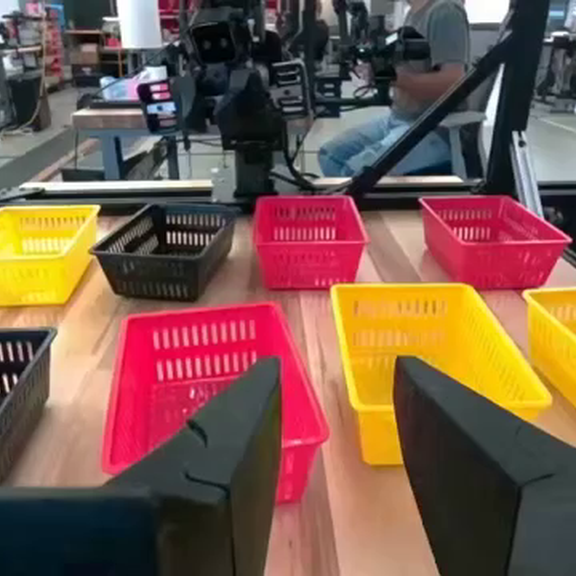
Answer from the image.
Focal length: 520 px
If the red basket at x=186, y=351 must leave the photo by the nearest side, which way does it travel, left or right?
Answer:
left
To keep the part of the red basket at x=186, y=351 in view, which half of the photo should you cover, the right or left?
Answer:
right
